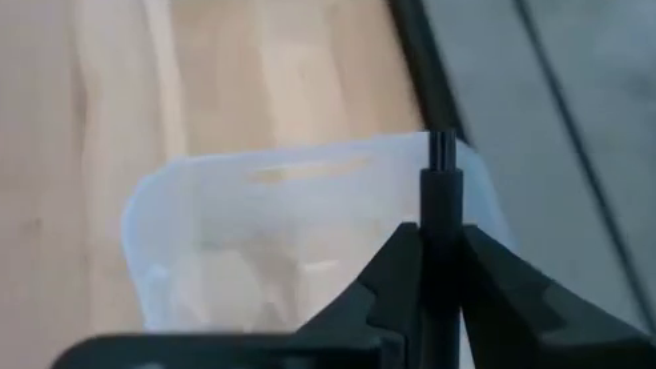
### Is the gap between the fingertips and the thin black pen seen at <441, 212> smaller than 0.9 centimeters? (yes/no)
No.

